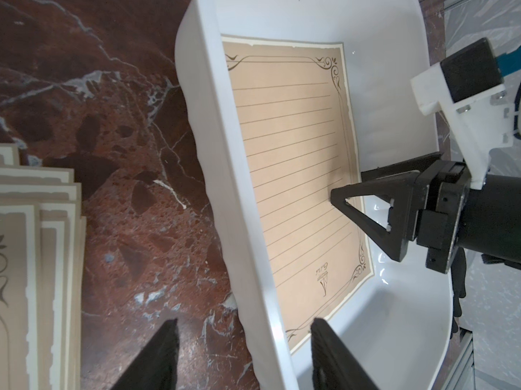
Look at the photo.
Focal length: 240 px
shift to point the fingers at the ruled paper at pixel (286, 77)	right: 0.037 meters / up: 0.079 meters
forward distance from the gripper tips along the gripper's axis to the ruled paper at pixel (286, 77)	0.172 meters
